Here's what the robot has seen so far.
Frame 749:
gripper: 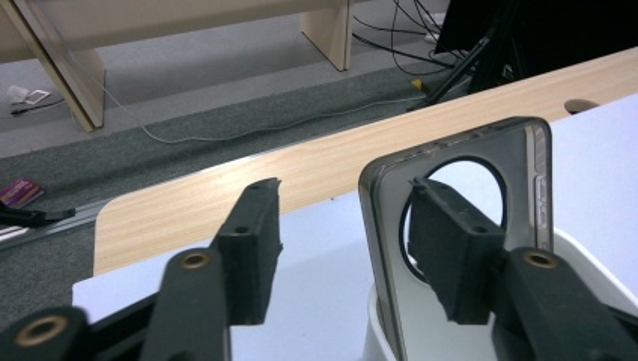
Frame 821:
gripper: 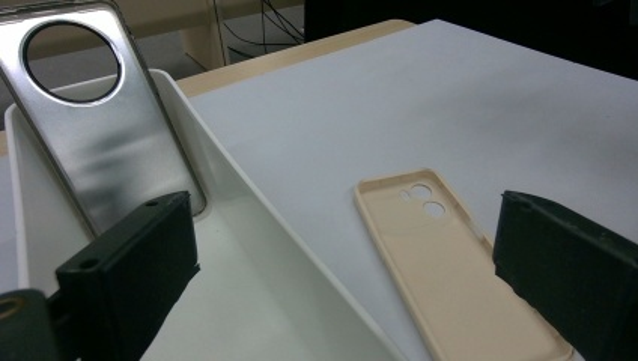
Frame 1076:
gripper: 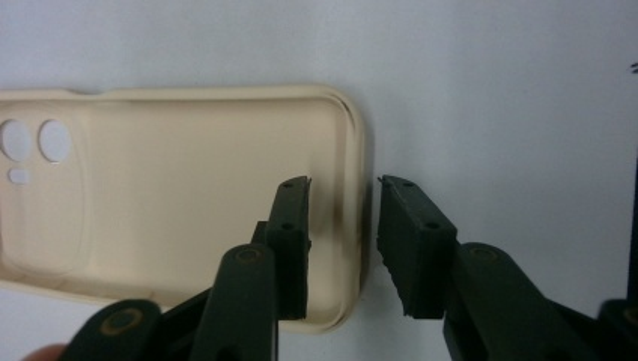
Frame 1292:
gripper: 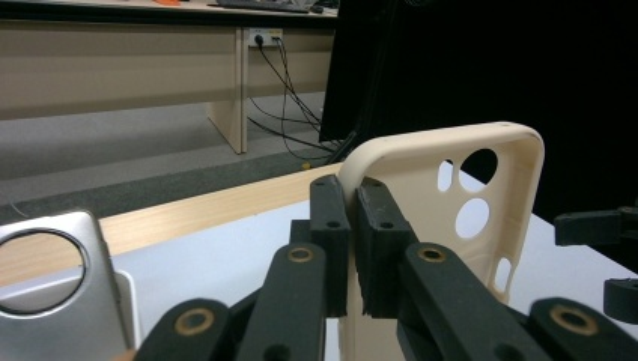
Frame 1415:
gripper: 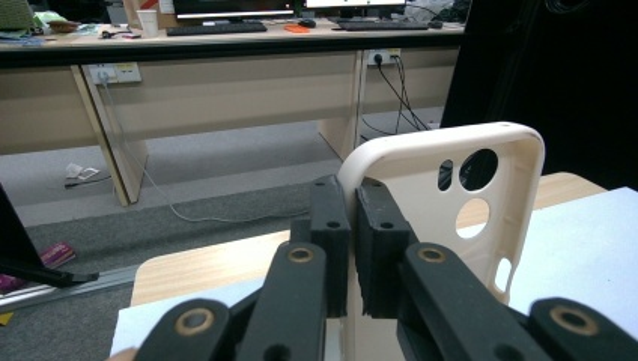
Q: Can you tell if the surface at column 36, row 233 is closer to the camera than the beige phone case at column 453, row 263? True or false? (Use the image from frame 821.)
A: true
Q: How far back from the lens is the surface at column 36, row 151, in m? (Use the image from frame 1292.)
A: 1.69 m from the camera.
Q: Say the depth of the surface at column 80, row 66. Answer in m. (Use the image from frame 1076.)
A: Roughly 0.13 m.
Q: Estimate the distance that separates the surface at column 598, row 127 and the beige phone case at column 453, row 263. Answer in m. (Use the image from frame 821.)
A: It's about 0.29 m.
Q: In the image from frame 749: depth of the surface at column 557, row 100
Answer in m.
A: Depth: 0.41 m.
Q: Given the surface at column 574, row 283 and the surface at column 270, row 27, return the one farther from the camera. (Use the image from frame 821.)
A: That would be the surface at column 270, row 27.
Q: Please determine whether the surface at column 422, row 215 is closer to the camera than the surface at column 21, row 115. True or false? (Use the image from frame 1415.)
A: true
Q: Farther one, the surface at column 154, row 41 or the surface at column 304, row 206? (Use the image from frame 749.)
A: The surface at column 154, row 41 is more distant.
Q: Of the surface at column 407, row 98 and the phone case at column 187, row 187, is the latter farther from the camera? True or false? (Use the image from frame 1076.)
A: true
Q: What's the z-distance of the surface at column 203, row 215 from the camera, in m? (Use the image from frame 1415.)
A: Close to 1.59 m.
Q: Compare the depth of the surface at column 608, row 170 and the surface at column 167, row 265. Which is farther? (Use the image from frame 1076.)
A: Probably the surface at column 167, row 265.
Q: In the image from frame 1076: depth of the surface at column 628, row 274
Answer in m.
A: It's roughly 0.10 m from the lens.
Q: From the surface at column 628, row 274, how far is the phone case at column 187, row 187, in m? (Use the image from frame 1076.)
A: About 0.15 m apart.
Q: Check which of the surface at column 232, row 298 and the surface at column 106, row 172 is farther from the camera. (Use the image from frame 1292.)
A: The surface at column 106, row 172.
